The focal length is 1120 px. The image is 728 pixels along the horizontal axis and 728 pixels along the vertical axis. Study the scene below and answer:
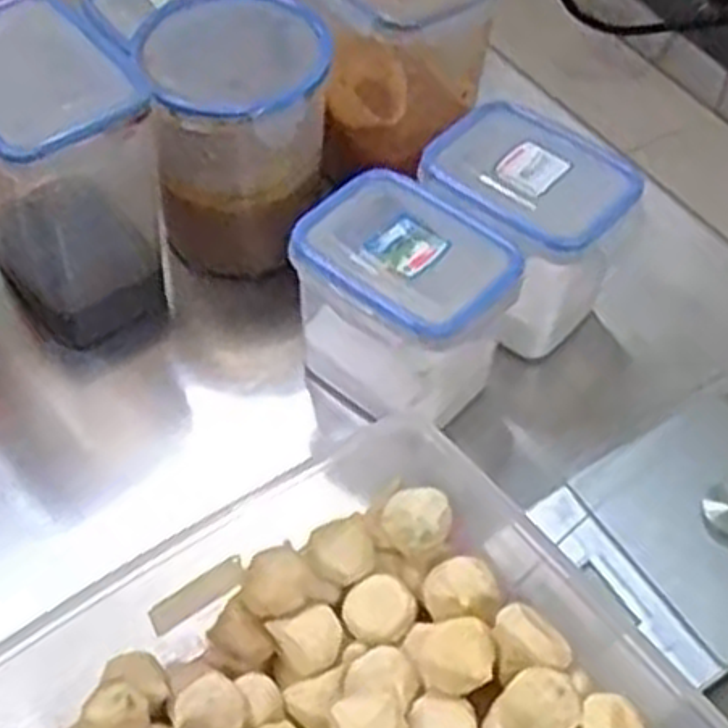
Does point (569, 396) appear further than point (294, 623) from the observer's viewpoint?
Yes

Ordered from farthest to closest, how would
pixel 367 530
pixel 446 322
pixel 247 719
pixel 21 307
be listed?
pixel 21 307, pixel 446 322, pixel 367 530, pixel 247 719

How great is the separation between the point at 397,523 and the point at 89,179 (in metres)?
0.300

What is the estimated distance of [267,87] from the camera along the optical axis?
27.47 inches

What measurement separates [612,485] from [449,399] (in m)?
0.112

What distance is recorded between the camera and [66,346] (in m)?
0.787

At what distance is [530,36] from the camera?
7.113ft

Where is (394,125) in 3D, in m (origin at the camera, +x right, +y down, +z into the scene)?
(0.022, -0.173, 0.819)

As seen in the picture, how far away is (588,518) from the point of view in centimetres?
65.6

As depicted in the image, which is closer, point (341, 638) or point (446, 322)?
point (341, 638)

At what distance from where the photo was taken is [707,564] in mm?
635

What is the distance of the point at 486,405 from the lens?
748 mm

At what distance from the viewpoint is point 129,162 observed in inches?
27.19

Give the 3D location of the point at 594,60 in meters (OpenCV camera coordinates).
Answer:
(0.433, -0.570, 2.148)

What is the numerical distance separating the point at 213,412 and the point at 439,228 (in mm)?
273

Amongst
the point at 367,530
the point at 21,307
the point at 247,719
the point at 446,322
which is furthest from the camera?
the point at 21,307

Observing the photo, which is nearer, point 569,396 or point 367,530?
point 367,530

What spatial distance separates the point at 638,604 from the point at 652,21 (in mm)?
1730

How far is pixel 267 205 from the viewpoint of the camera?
2.533 ft

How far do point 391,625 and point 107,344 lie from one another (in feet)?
1.137

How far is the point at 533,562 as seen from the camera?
0.648 m

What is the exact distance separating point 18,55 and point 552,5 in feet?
5.243

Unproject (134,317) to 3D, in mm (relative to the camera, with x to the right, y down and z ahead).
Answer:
(-163, -33, 790)
